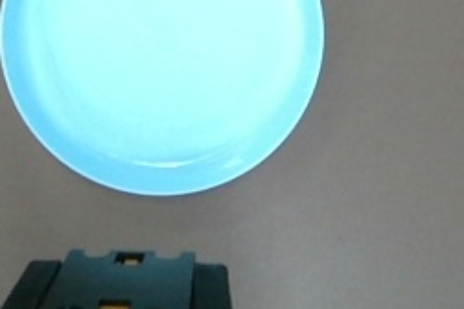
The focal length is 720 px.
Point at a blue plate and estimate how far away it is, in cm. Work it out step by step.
Pixel: (159, 24)
Edges: (0, 34), (323, 34)
Size in the image = 323 − 0 = 323 px
Real size ≈ 18.6 cm
Distance = focal length × real size / size in the image = 720 × 18.6 / 323 = 41.5 cm
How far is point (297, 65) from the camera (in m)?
0.423
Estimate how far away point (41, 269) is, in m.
0.155
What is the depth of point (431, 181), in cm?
44.6
